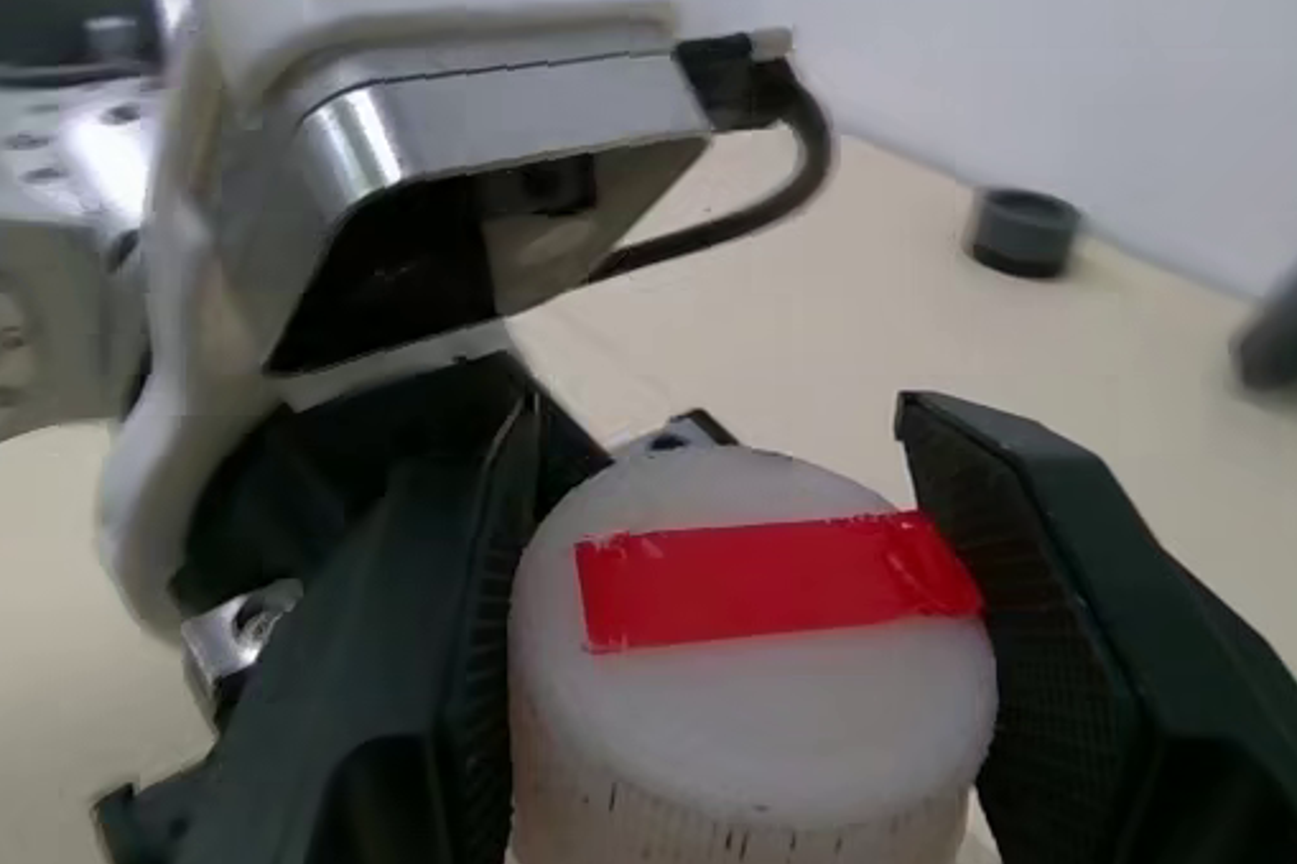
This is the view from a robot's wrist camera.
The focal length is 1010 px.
how long is the red label strip actually, not in the image
(Unit: cm) No need to be exact.
about 3 centimetres

